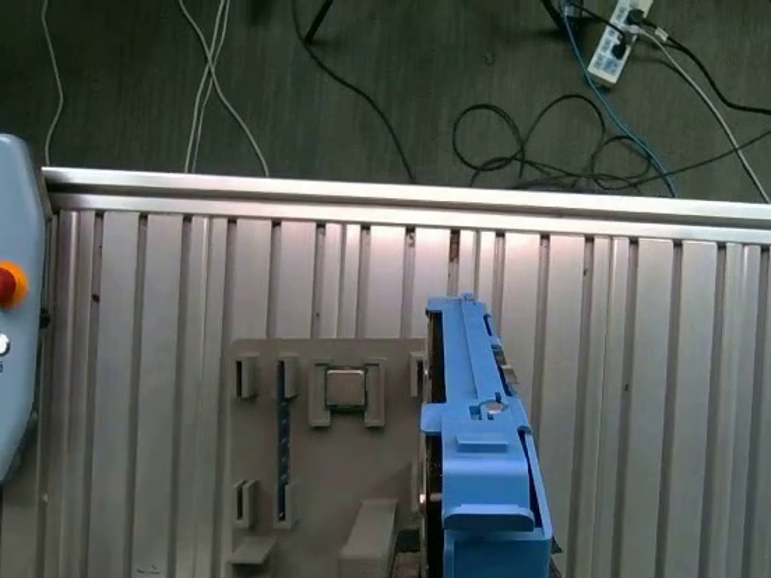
Suppose one were moved onto the camera's line of sight to the other, both keeping their distances. Which of the disk or the small square chip @ (x=349, y=387) would be blocked?
The small square chip.

Would the disk lead if the small square chip @ (x=349, y=387) and the disk got reeled in toward the camera together?
Yes.

Suppose something hits the disk on the side opposite the small square chip @ (x=349, y=387). Does the disk move left or right in the image?
Left.

To drag a cursor across this photo from the disk to the small square chip @ (x=349, y=387), which way would you move the mouse, left or right?
Left.

